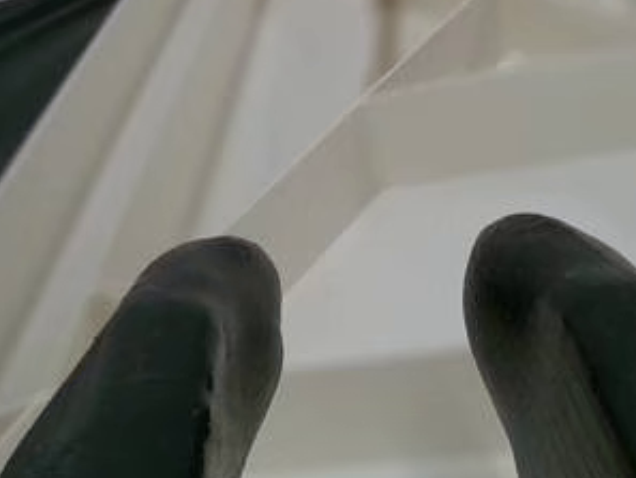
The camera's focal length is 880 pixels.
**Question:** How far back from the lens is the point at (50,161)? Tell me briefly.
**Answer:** Estimated at 300 mm.

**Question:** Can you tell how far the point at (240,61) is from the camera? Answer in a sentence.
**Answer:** I'd say 386 mm.

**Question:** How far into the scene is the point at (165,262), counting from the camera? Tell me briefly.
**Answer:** 87 mm, roughly.

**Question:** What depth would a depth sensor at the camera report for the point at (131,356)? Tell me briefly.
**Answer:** Depth: 68 mm.

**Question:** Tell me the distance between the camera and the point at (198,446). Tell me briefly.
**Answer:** 62 mm, roughly.

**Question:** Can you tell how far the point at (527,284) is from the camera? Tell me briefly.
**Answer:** Maybe 82 mm.

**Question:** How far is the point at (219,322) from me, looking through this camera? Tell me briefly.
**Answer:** Maybe 76 mm.

